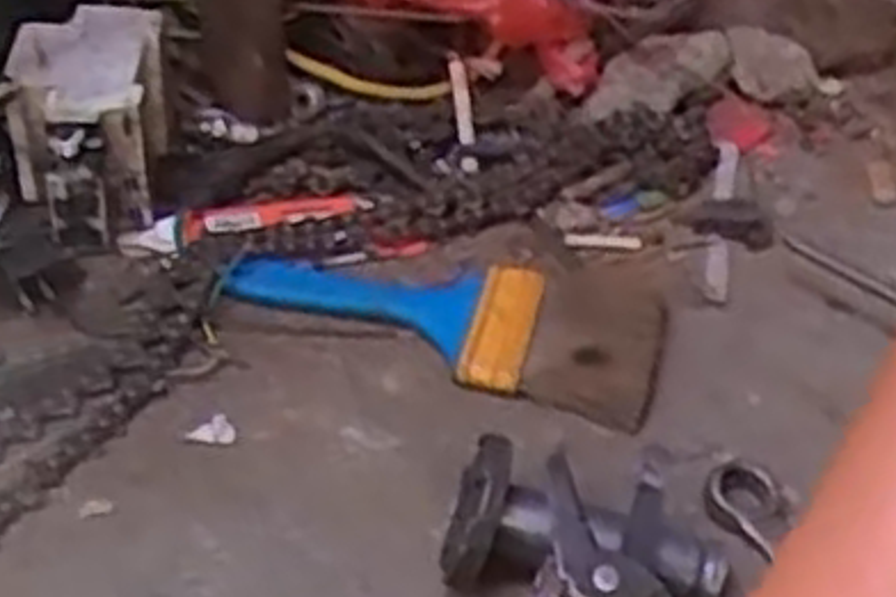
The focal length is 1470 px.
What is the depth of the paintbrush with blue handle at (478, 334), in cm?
63.4
